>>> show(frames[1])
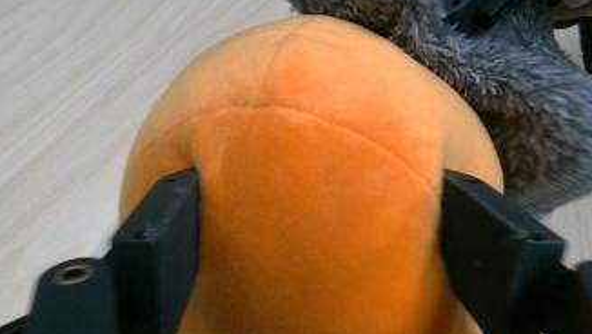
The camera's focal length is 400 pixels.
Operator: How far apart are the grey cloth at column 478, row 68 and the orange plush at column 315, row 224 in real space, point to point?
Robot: ~8.6 cm
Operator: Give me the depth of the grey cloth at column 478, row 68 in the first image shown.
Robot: ~13.1 cm
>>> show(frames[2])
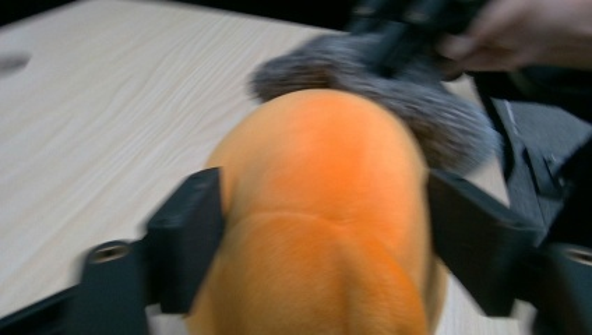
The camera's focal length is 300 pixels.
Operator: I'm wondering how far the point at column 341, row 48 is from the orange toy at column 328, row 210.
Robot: ~9.5 cm
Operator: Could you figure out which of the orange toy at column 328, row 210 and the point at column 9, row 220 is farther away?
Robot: the point at column 9, row 220
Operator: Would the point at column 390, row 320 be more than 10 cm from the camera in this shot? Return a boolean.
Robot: false
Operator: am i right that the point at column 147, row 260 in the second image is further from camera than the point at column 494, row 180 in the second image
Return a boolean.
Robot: false
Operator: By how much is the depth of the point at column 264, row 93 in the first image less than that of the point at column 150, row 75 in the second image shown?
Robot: 24.6 cm
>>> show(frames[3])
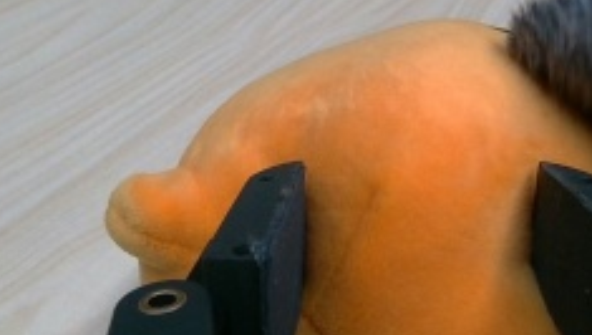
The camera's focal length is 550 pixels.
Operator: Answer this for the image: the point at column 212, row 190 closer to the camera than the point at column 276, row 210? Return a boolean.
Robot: false
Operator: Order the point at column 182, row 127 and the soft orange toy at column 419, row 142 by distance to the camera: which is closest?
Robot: the soft orange toy at column 419, row 142
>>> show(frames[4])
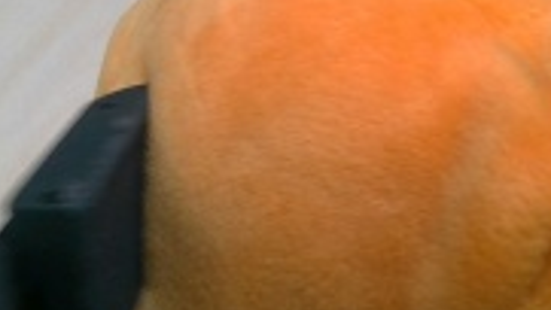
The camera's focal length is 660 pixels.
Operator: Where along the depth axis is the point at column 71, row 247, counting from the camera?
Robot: ~6.8 cm
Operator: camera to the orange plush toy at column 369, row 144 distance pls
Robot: ~7.3 cm
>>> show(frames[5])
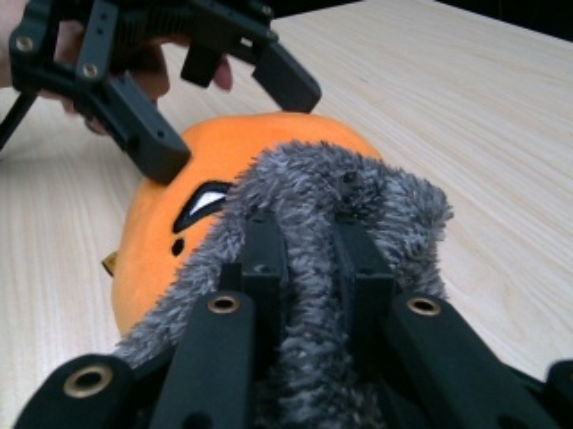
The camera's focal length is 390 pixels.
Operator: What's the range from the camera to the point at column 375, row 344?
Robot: ~7.6 cm
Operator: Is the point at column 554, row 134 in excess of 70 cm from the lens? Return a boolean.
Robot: false
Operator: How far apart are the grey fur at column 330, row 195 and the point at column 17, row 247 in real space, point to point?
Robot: ~22.0 cm
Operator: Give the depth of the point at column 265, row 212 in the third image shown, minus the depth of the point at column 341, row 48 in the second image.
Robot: -6.2 cm
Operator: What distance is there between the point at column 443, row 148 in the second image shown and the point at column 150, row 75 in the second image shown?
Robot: ~31.4 cm
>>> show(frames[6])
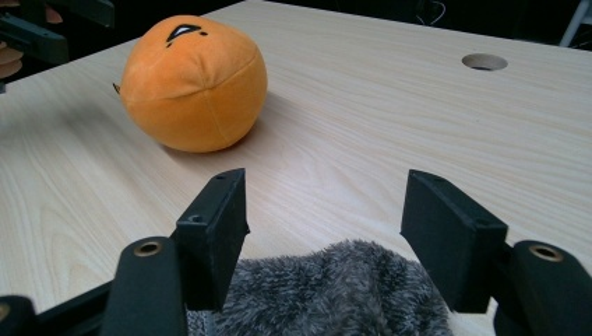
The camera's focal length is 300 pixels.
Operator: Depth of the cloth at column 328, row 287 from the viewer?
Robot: ~15.0 cm
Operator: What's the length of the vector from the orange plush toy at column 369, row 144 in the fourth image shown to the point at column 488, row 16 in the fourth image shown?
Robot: ~2.2 cm
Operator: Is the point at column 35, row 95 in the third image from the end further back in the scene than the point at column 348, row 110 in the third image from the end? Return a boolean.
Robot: true
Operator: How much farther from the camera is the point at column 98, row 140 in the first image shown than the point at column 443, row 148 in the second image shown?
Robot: 7.3 cm
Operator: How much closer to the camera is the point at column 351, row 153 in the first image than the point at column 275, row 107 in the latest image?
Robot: 25.4 cm
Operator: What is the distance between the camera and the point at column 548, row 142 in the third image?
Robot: ~9.3 cm
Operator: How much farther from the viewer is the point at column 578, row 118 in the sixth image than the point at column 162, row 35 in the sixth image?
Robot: ~3.7 cm
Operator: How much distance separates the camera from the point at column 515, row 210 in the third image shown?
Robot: ~9.2 cm
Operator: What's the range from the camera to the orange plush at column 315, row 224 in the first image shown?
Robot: ~8.3 cm
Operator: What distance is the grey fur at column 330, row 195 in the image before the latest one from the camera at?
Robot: ~10.9 cm
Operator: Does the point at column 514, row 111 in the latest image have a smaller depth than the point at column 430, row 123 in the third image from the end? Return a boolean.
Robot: false
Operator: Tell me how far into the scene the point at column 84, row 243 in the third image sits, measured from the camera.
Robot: ~20.0 cm
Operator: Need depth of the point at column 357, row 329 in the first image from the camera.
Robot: ~8.3 cm
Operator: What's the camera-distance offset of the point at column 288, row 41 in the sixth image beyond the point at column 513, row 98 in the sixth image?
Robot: ~18.3 cm
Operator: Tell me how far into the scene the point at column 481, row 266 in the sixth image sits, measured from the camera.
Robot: ~7.1 cm
